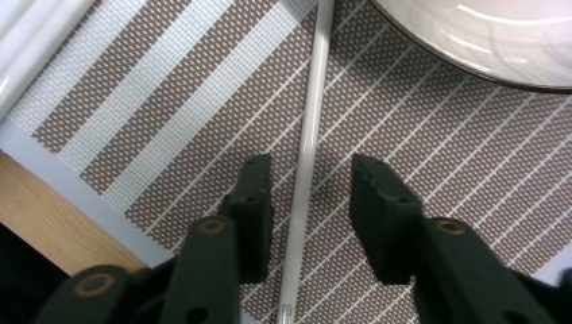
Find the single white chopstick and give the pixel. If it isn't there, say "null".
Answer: (310, 122)
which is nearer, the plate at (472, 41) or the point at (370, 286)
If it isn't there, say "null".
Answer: the plate at (472, 41)
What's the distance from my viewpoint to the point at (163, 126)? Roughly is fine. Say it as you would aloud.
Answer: eleven centimetres
